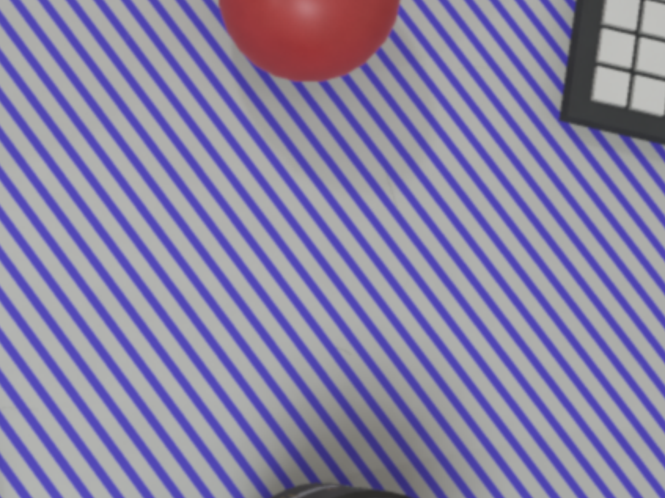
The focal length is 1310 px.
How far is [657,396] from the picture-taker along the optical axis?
2.058 feet

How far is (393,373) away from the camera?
1.966 feet

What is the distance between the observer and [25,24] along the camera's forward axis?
1.912 ft

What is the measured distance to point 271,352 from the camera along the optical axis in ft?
1.928

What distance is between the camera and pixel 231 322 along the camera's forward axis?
1.920ft

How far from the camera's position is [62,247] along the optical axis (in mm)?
572
